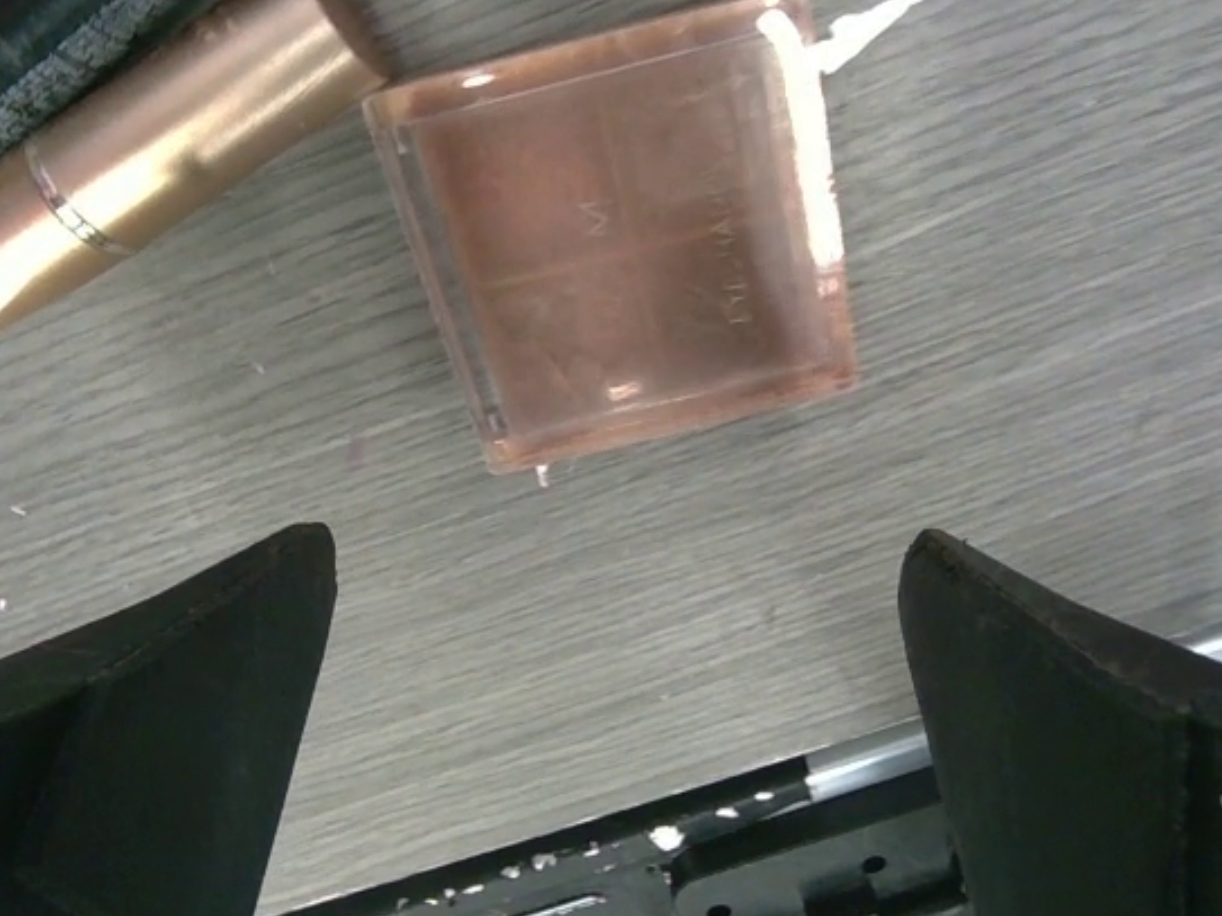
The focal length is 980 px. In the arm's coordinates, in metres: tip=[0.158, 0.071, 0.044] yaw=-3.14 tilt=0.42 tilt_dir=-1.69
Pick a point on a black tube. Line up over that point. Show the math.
Black tube: at (25, 50)
Where the gripper would land: (603, 463)
Offset right in the image ~ -0.077 m
Offset up in the image ~ 0.071 m
Image right, in the arm's axes = (cos(yaw), sin(yaw)) = (cos(-3.14), sin(-3.14)) = (-1.000, -0.002)
Image up, in the arm's axes = (-sin(yaw), cos(yaw)) = (0.002, -1.000)
Move = offset right * image right + offset up * image up = -0.077 * (-1.000, -0.002) + 0.071 * (0.002, -1.000) = (0.077, -0.071) m
New position = tip + move = (0.158, 0.071) + (0.077, -0.071) = (0.235, 0.000) m
Distance to move = sqrt(0.077**2 + (-0.071)**2) = 0.105 m
Lined up already (within 0.02 m)? 0.105 >= 0.02, so no
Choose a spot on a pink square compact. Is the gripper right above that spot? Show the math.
Pink square compact: at (615, 223)
Where the gripper would land: (603, 463)
Offset right in the image ~ 0.002 m
Offset up in the image ~ 0.044 m
Image right, in the arm's axes = (cos(yaw), sin(yaw)) = (cos(-3.14), sin(-3.14)) = (-1.000, -0.002)
Image up, in the arm's axes = (-sin(yaw), cos(yaw)) = (0.002, -1.000)
Move = offset right * image right + offset up * image up = 0.002 * (-1.000, -0.002) + 0.044 * (0.002, -1.000) = (-0.002, -0.044) m
New position = tip + move = (0.158, 0.071) + (-0.002, -0.044) = (0.156, 0.027) m
Distance to move = sqrt((-0.002)**2 + (-0.044)**2) = 0.044 m
Lined up (within 0.02 m)? 0.044 >= 0.02, so no
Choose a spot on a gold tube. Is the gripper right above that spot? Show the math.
Gold tube: at (138, 147)
Where the gripper would land: (603, 463)
Offset right in the image ~ -0.065 m
Offset up in the image ~ 0.058 m
Image right, in the arm's axes = (cos(yaw), sin(yaw)) = (cos(-3.14), sin(-3.14)) = (-1.000, -0.002)
Image up, in the arm's axes = (-sin(yaw), cos(yaw)) = (0.002, -1.000)
Move = offset right * image right + offset up * image up = -0.065 * (-1.000, -0.002) + 0.058 * (0.002, -1.000) = (0.065, -0.058) m
New position = tip + move = (0.158, 0.071) + (0.065, -0.058) = (0.223, 0.013) m
Distance to move = sqrt(0.065**2 + (-0.058)**2) = 0.087 m
Lined up (within 0.02 m)? 0.087 >= 0.02, so no
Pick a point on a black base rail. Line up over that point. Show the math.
Black base rail: at (813, 872)
Where the gripper would land: (603, 463)
Offset right in the image ~ 0.050 m
Offset up in the image ~ -0.120 m
Image right, in the arm's axes = (cos(yaw), sin(yaw)) = (cos(-3.14), sin(-3.14)) = (-1.000, -0.002)
Image up, in the arm's axes = (-sin(yaw), cos(yaw)) = (0.002, -1.000)
Move = offset right * image right + offset up * image up = 0.050 * (-1.000, -0.002) + (-0.120) * (0.002, -1.000) = (-0.050, 0.120) m
New position = tip + move = (0.158, 0.071) + (-0.050, 0.120) = (0.108, 0.191) m
Distance to move = sqrt((-0.050)**2 + 0.120**2) = 0.130 m
Lined up already (within 0.02 m)? 0.130 >= 0.02, so no
